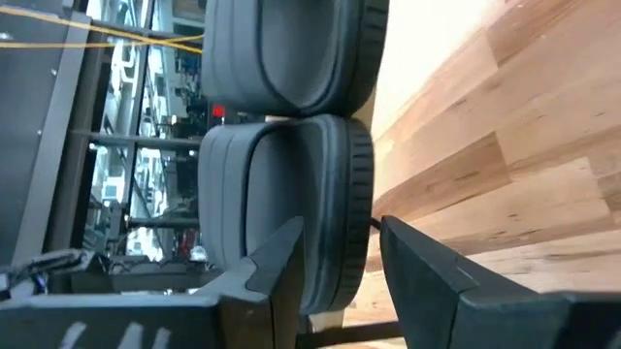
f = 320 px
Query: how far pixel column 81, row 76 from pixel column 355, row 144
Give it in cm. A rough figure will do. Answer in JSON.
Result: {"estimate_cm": 431}
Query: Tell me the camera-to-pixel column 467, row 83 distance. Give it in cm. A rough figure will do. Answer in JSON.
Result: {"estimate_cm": 28}
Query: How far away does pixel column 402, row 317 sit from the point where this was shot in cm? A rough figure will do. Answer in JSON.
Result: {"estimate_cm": 9}
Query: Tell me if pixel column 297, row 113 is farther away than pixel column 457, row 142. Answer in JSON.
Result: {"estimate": false}
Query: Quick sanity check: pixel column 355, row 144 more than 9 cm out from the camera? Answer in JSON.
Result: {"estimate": true}
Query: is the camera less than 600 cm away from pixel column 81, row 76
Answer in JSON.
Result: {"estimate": true}
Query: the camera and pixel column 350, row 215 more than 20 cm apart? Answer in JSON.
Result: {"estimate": false}
